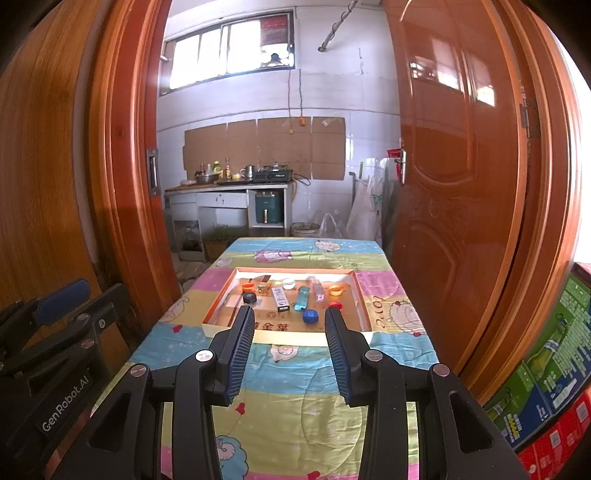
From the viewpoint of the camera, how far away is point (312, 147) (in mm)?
2112

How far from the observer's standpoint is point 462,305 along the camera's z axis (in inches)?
21.92

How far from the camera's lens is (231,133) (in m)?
2.14

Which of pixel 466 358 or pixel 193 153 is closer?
pixel 466 358

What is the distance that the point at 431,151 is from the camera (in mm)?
717

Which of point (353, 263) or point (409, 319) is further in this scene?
point (353, 263)

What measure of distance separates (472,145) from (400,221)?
0.69 m

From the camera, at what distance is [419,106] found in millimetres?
737

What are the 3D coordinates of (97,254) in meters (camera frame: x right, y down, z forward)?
(-0.372, 0.002, 0.320)

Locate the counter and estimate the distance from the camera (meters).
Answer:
(225, 188), 1.820 meters

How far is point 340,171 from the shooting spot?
2.17 m

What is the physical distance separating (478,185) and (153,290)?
34.34 inches

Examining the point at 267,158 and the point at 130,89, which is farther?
the point at 267,158

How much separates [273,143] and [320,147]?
48.3cm

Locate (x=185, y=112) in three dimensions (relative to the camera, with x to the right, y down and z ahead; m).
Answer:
(-1.242, -1.652, 2.091)

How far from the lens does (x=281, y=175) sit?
176.0 centimetres

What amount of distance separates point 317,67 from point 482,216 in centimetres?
225.5

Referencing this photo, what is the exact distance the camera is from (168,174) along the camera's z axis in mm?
2389
